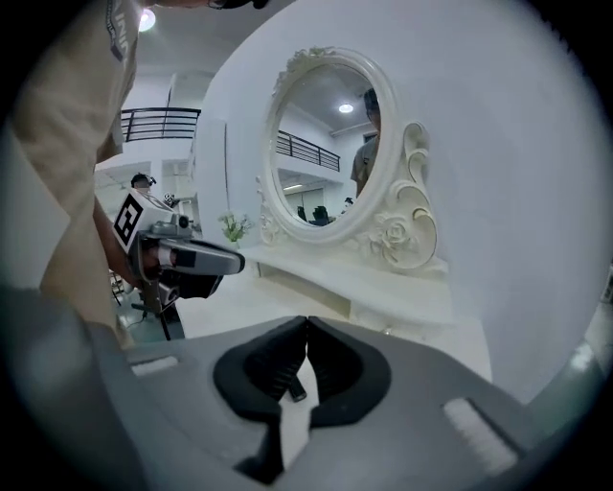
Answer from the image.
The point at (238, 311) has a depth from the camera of 0.342 metres.
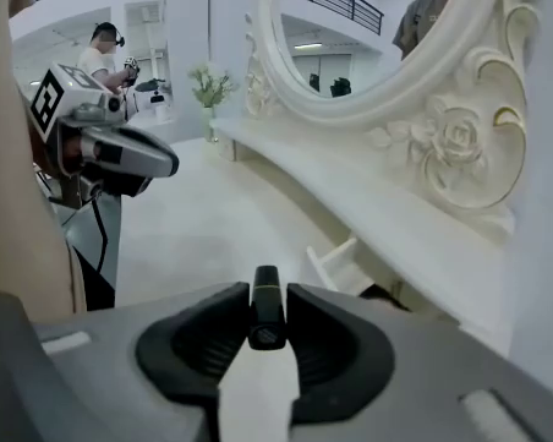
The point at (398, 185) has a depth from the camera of 0.252 metres.
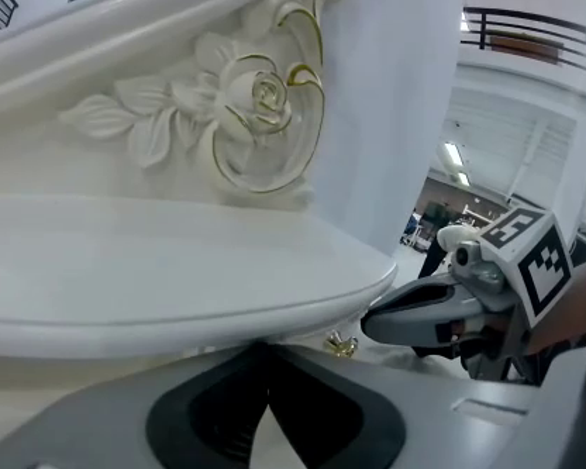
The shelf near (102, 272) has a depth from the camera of 0.076 metres.
